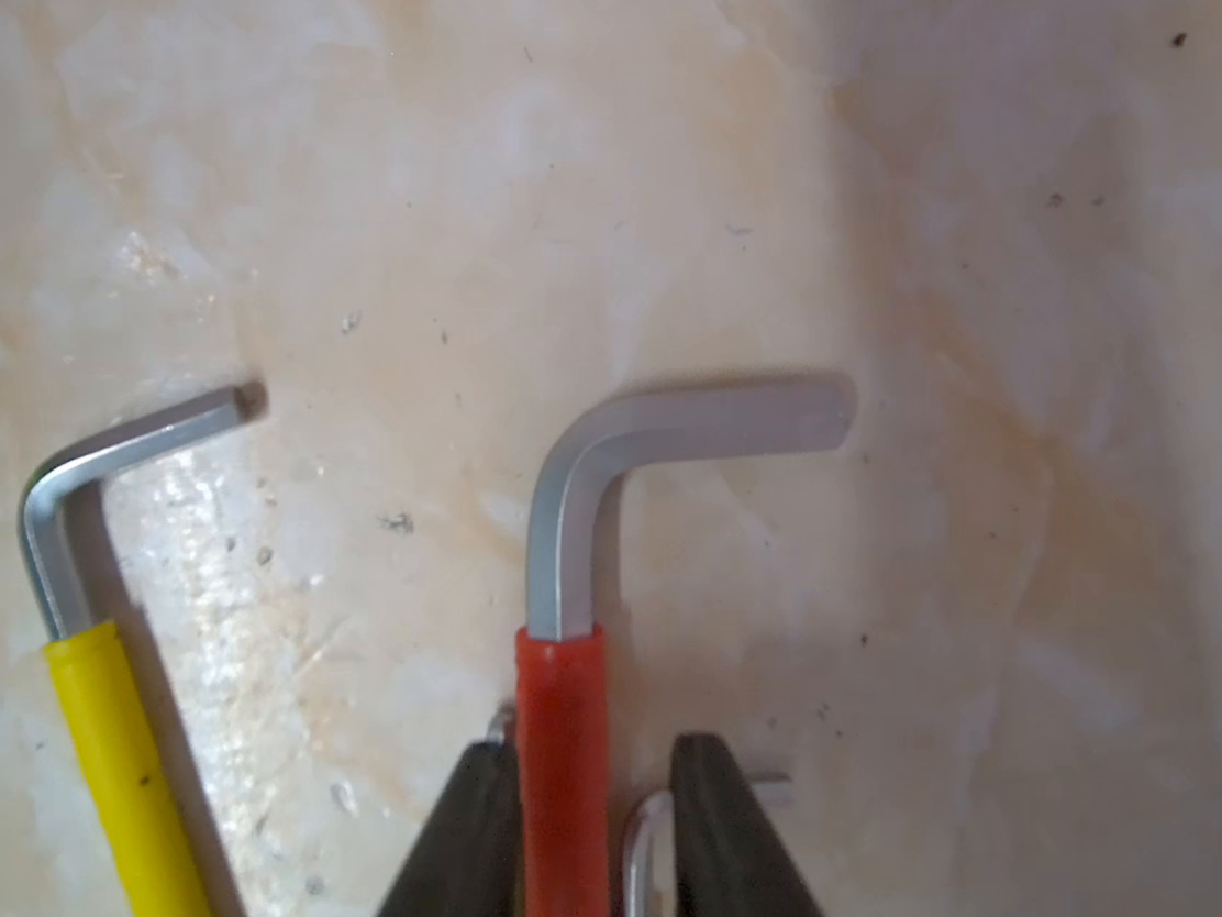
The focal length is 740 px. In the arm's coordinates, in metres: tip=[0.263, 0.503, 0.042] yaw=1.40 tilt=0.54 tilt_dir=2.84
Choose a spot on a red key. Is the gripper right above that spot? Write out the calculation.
Red key: at (559, 687)
Going straight down, the gripper lands at: (580, 758)
Error right in the image ~ -0.003 m
Error up in the image ~ 0.010 m
Image right, in the arm's axes = (cos(yaw), sin(yaw)) = (cos(1.40), sin(1.40)) = (0.170, 0.985)
Image up, in the arm's axes = (-sin(yaw), cos(yaw)) = (-0.985, 0.170)
Move = error right * image right + error up * image up = -0.003 * (0.170, 0.985) + 0.010 * (-0.985, 0.170) = (-0.010, -0.001) m
Goal = tip + move = (0.263, 0.503) + (-0.010, -0.001) = (0.253, 0.502) m
Distance to move = sqrt((-0.010)**2 + (-0.001)**2) = 0.010 m
Lined up (within 0.02 m)? 0.010 < 0.02, so yes
